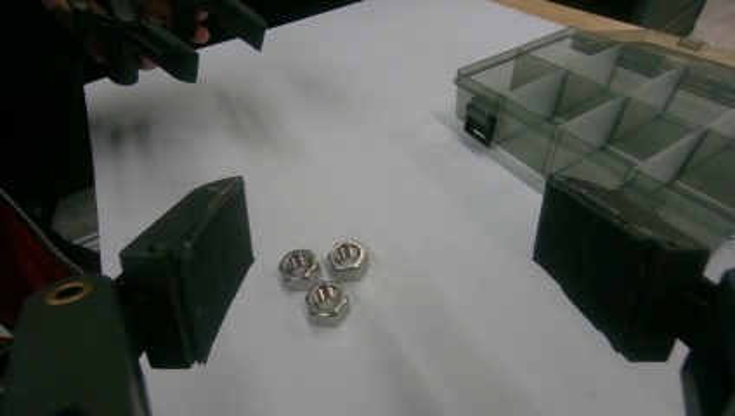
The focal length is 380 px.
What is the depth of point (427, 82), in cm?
37.0
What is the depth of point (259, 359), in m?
0.19
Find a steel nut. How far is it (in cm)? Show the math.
Position in the image: (347, 255)
Edge pixels: (348, 241), (348, 279)
Apparent size = 279 - 241 = 38 px
Real size: about 2.2 cm
Distance from the camera = focal length * real size / apparent size = 380 * 2.2 / 38 = 22.0 cm
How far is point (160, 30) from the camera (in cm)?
23.0
